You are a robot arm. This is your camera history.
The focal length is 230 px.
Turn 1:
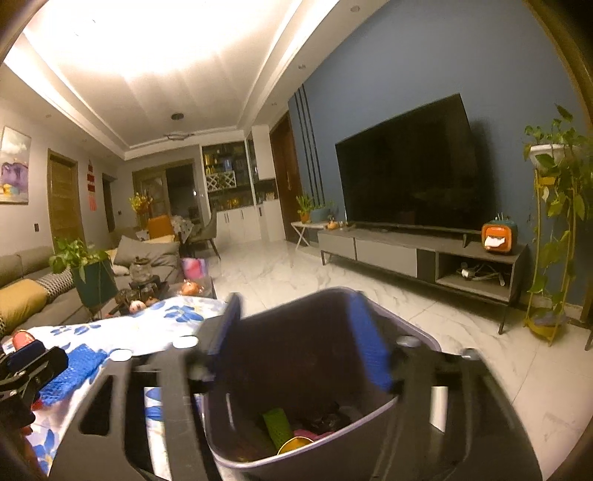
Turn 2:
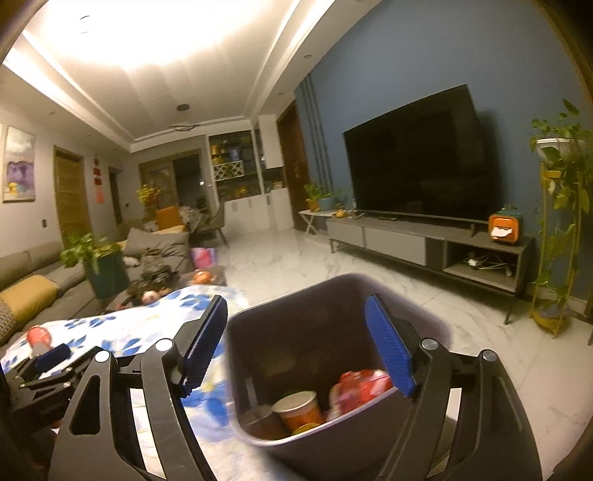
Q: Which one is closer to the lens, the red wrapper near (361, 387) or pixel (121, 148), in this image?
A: Looks like the red wrapper near (361, 387).
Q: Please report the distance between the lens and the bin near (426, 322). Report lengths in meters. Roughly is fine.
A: It's 0.2 metres away.
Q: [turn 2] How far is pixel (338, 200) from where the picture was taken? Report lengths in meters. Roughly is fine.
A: That's 2.7 metres.
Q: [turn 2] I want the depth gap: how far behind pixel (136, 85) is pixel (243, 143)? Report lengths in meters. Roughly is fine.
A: It's 2.9 metres farther away.
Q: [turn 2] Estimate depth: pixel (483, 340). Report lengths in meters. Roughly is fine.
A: Around 0.7 metres.
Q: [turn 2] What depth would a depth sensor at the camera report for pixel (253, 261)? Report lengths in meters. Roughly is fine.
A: About 2.8 metres.
